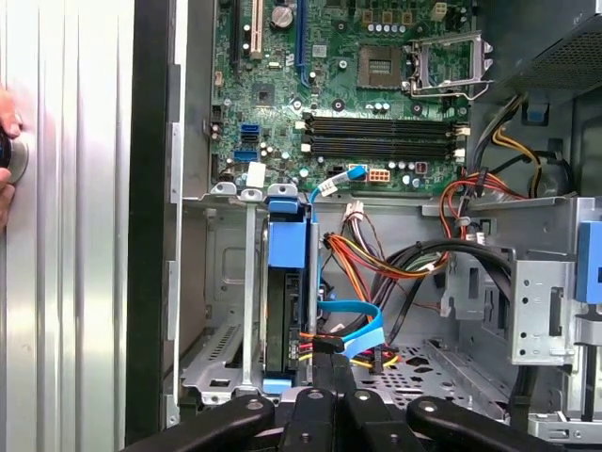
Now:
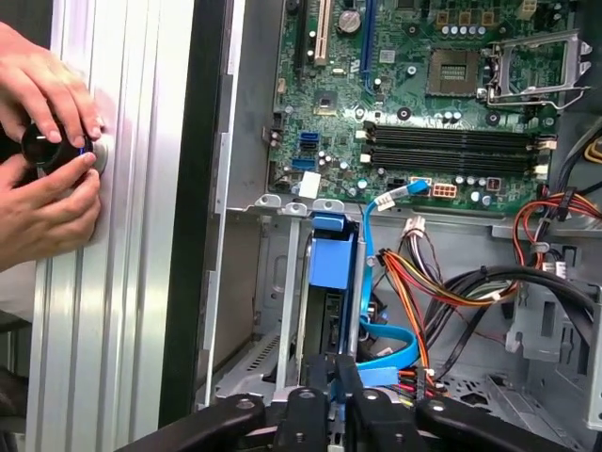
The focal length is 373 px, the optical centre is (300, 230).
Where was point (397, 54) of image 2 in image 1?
[328, 49]
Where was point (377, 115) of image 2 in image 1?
[313, 107]
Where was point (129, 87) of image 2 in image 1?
[49, 79]
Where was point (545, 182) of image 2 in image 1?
[463, 164]
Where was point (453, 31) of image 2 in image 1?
[378, 29]
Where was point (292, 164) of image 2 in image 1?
[234, 156]
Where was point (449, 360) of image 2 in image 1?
[393, 330]
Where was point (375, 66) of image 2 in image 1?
[309, 60]
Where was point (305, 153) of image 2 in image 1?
[246, 144]
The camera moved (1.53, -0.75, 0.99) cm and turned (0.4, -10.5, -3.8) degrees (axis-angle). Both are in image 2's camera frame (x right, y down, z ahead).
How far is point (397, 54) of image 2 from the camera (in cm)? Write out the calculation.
In image 1: (328, 49)
Lens distortion: small
Corrected for the turn = (328, 49) rotated by (-0.4, 10.5, 3.8) degrees = (411, 51)
Parallax in x = 411 - 397 = 14 px
Pixels from centre = 411 - 300 = 111 px
Depth = (focal length · move right - pixels from centre · move ahead) / parallax = (373 · 1.53 - 111 · 0.99) / 14 = (570.69 - 109.89) / 14 = 460.8 / 14 = 32.9 cm
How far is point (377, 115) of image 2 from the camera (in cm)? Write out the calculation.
In image 1: (313, 107)
Lens distortion: small
Corrected for the turn = (313, 107) rotated by (-0.4, 10.5, 3.8) degrees = (391, 110)
Parallax in x = 391 - 377 = 14 px
Pixels from centre = 391 - 300 = 91 px
Depth = (focal length · move right - pixels from centre · move ahead) / parallax = (373 · 1.53 - 91 · 0.99) / 14 = (570.69 - 90.09) / 14 = 480.6 / 14 = 34.3 cm
